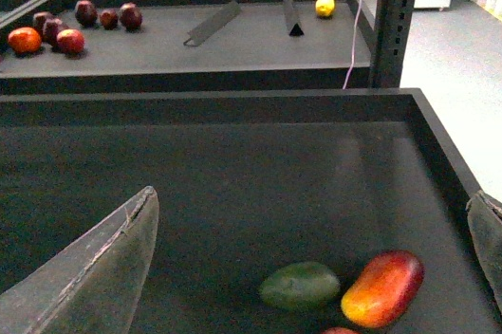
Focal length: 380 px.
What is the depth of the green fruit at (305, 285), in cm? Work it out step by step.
True size: about 10.0 cm
Edge pixels: (259, 293), (338, 280)
Size in pixels = sqrt((338 - 259)^2 + (293 - 280)^2) = 80 px
Distance from the camera = focal length * true size / size in pixels = 380 * 10.0 / 80 = 47.5 cm
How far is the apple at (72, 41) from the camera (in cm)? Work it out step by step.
True size: about 7.9 cm
Edge pixels: (57, 41), (84, 41)
Size in pixels = 84 - 57 = 27 px
Distance from the camera = focal length * true size / size in pixels = 380 * 7.9 / 27 = 111.2 cm
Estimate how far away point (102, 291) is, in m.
0.07
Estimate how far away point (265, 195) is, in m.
0.66
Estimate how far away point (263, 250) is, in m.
0.56
